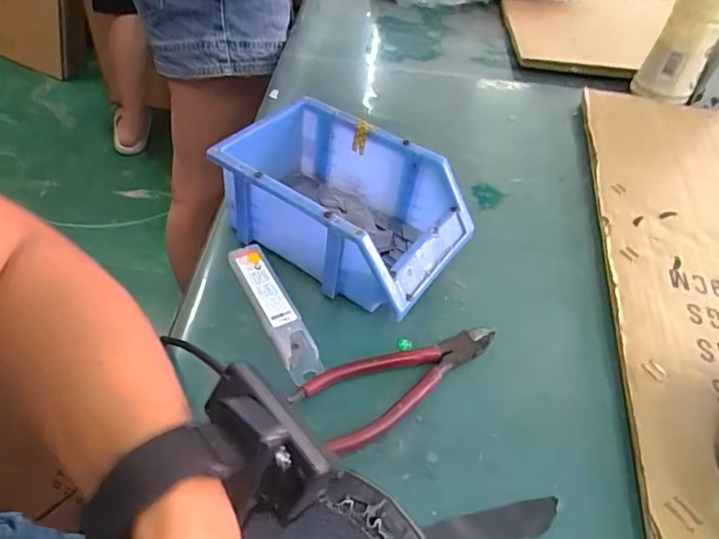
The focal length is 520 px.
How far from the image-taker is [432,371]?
14.00 inches

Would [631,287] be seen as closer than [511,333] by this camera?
No

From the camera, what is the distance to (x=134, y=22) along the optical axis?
144.6 centimetres

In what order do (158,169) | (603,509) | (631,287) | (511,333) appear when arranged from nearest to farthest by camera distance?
1. (603,509)
2. (511,333)
3. (631,287)
4. (158,169)

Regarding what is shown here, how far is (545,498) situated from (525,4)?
769 millimetres

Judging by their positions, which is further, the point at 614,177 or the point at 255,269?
the point at 614,177

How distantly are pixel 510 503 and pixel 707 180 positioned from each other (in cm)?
39.6

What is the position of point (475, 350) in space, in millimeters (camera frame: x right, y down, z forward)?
(81, 57, 374)

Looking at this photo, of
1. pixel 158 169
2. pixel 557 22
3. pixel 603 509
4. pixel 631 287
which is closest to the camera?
pixel 603 509

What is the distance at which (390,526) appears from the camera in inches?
9.68

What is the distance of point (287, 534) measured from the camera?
9.31 inches

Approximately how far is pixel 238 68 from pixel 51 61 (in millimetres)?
1653

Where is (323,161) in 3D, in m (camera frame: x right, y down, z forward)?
(-0.033, -0.098, 0.476)

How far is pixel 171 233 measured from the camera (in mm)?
918

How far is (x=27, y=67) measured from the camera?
1934 millimetres

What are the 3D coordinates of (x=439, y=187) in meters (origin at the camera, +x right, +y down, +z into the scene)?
(0.063, -0.065, 0.422)

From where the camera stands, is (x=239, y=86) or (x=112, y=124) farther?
(x=112, y=124)

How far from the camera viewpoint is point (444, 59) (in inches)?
27.08

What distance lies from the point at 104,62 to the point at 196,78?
1.251 metres

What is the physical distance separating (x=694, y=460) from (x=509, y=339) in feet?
0.412

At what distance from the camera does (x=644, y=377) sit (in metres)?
0.372

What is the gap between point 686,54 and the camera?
0.609m

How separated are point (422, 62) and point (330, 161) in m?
0.285
